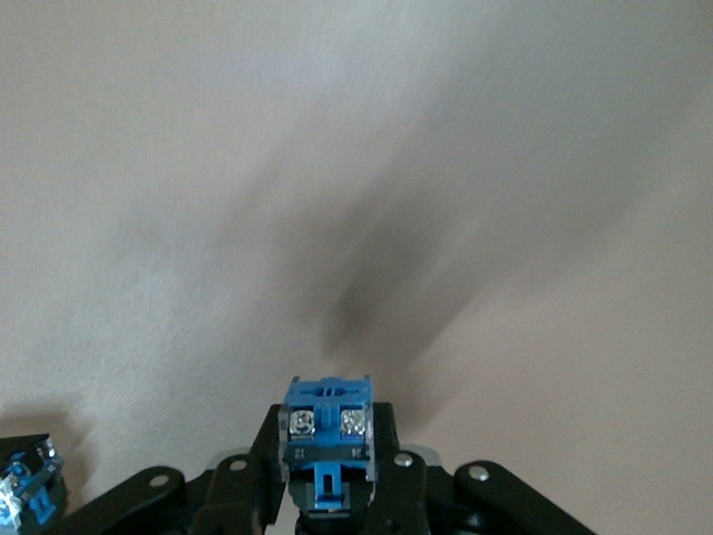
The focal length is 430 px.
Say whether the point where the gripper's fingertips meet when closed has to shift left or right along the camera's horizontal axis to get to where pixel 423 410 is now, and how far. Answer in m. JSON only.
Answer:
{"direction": "right", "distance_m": 0.043}

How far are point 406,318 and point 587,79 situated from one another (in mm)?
123

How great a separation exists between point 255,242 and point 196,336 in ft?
0.169

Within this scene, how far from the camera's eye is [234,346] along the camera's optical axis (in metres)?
0.195

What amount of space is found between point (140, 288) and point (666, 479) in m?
0.289

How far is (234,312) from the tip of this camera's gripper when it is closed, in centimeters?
6.6

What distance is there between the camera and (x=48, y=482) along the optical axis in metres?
0.197

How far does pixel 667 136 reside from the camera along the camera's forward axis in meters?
0.179

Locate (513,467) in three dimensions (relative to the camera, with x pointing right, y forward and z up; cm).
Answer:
(8.1, 22.6, -10.5)

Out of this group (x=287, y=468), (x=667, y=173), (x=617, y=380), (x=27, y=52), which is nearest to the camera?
(x=287, y=468)

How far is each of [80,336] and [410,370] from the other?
0.150 metres

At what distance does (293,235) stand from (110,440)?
0.136 metres

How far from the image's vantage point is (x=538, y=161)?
0.178 meters

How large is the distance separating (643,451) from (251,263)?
8.93 inches

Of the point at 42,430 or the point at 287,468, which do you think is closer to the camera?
the point at 287,468

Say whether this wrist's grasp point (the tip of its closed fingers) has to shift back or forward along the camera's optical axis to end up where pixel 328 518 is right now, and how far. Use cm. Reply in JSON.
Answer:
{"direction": "back", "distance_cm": 3.0}

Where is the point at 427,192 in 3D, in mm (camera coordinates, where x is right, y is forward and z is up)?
(28, 180, 32)

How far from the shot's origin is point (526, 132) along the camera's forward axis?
0.175 metres

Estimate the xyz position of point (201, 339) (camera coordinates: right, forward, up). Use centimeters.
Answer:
(-7.1, 19.3, -3.1)

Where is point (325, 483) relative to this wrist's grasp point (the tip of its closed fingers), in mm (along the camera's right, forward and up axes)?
(1, -32, -6)

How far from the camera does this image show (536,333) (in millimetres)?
203

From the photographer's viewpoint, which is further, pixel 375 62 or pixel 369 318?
pixel 369 318

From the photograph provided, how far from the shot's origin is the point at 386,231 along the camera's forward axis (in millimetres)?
183

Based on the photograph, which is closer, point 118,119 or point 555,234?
point 118,119

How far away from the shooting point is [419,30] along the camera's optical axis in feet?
0.528

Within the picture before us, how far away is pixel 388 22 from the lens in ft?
0.523

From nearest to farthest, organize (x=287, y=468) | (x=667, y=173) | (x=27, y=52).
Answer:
(x=287, y=468) → (x=27, y=52) → (x=667, y=173)
